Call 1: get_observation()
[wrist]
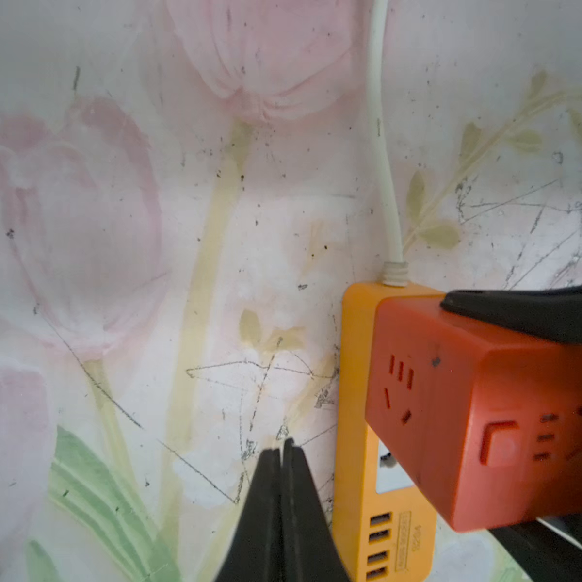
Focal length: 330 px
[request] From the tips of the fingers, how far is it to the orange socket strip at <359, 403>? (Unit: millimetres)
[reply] The orange socket strip at <359, 403> sits 84 mm from the gripper's fingertips.
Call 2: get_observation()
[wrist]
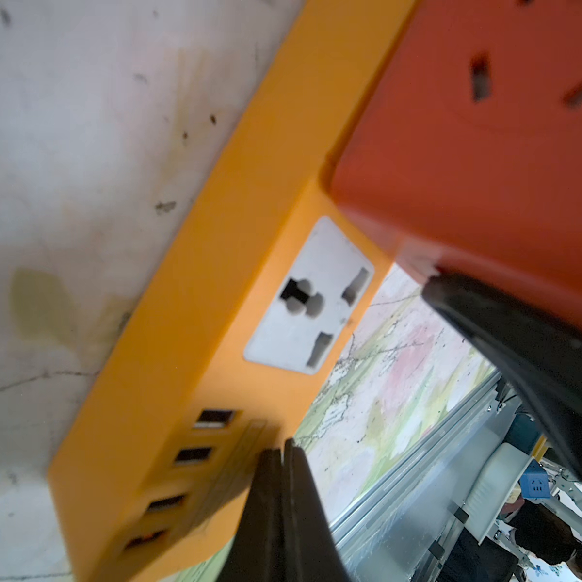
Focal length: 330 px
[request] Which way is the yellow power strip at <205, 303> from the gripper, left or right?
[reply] With the gripper as reference, the yellow power strip at <205, 303> sits to the left.
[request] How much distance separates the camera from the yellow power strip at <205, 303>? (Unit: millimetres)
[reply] Looking through the camera, the yellow power strip at <205, 303> is about 70 mm away.
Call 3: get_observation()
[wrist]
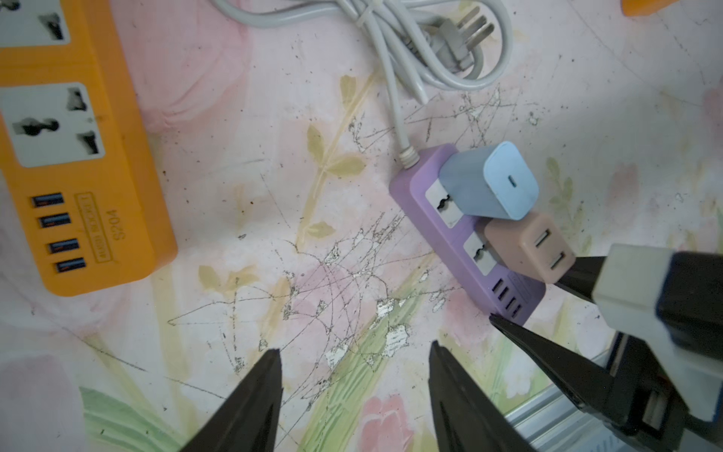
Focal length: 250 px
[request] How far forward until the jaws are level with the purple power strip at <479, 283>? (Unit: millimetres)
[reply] The forward distance from the fingertips along the gripper's axis to the purple power strip at <479, 283> is 95 mm.
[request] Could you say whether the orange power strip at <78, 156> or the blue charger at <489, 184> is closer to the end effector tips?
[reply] Between the orange power strip at <78, 156> and the blue charger at <489, 184>, the end effector is closest to the blue charger.
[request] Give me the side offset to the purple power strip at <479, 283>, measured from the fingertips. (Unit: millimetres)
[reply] Relative to the jaws, the side-to-side position of the purple power strip at <479, 283> is 97 mm to the right.
